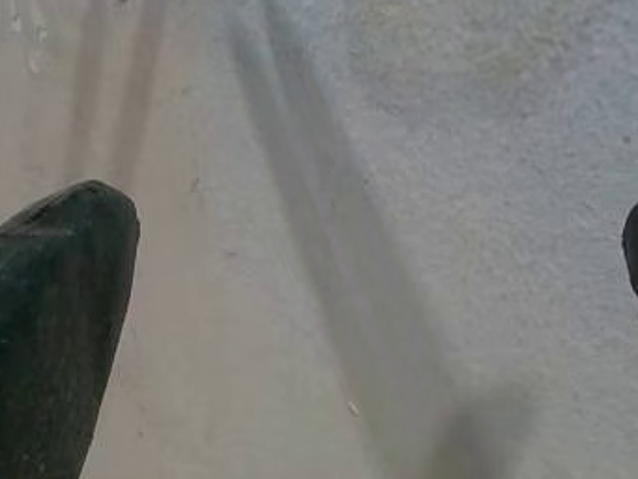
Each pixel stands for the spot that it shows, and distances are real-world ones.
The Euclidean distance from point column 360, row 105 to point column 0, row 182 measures 43.0 centimetres.
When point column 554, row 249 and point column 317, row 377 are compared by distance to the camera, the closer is point column 554, row 249.
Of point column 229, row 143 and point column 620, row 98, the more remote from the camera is point column 229, row 143.
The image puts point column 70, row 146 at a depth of 41.4 centimetres.
